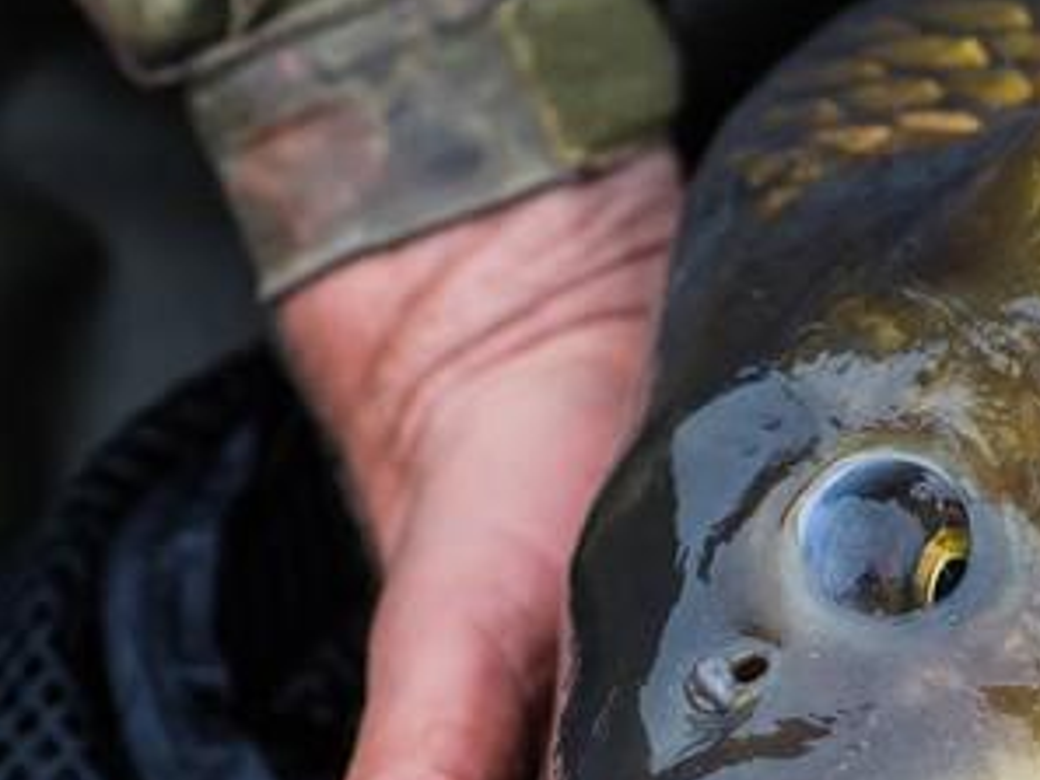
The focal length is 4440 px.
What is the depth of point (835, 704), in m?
0.535
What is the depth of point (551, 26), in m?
0.747
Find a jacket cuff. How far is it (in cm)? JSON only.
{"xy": [435, 92], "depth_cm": 73.7}
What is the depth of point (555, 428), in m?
0.695
